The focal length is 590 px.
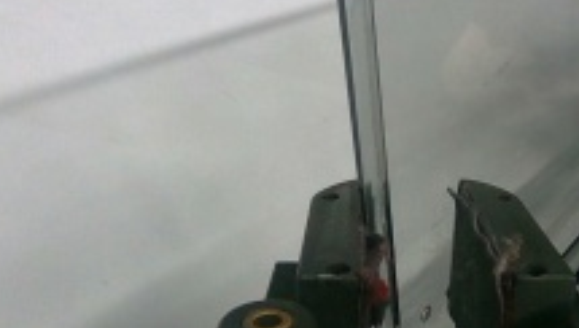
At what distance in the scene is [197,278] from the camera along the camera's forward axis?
16.1cm

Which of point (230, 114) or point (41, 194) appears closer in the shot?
point (41, 194)

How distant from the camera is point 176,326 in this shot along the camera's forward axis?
151 mm

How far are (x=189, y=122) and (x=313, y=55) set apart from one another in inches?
2.56

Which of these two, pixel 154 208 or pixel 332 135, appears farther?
pixel 332 135

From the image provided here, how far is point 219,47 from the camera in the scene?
8.75 inches

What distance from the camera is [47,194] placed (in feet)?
0.541

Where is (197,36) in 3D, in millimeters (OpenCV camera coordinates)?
(-32, -46, 222)

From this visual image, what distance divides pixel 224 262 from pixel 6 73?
0.088m

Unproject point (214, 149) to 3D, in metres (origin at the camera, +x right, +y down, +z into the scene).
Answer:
(-0.023, -0.004, 0.191)

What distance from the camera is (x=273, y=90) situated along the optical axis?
216 millimetres

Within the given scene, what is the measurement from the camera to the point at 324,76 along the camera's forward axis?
0.229 m

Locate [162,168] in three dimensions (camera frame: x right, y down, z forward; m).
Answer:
(-0.037, 0.002, 0.181)

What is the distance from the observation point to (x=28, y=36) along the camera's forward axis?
0.199 meters

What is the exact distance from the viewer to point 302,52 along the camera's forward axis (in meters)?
0.234

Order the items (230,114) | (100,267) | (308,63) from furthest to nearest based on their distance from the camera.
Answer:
(308,63), (230,114), (100,267)

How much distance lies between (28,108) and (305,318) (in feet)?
0.458

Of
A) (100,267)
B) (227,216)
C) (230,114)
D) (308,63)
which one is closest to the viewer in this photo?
(100,267)

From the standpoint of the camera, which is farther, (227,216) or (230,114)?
(230,114)

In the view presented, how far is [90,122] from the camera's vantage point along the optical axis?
184mm

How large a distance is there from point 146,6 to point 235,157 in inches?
2.84

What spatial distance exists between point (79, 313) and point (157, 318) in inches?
0.72

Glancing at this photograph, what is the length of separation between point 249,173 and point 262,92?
3.8 centimetres
